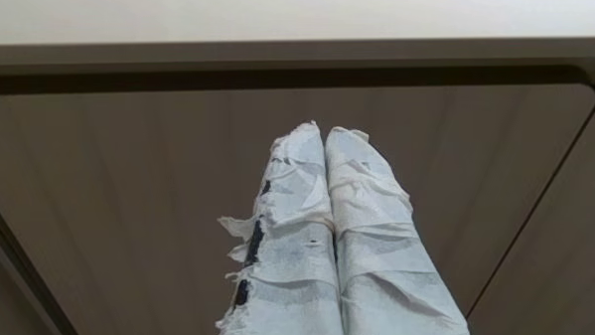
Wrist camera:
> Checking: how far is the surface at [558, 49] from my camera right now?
Approx. 39.1cm
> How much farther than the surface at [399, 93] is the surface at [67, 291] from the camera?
Approx. 20.1cm
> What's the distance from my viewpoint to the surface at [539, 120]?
Approx. 43.8cm
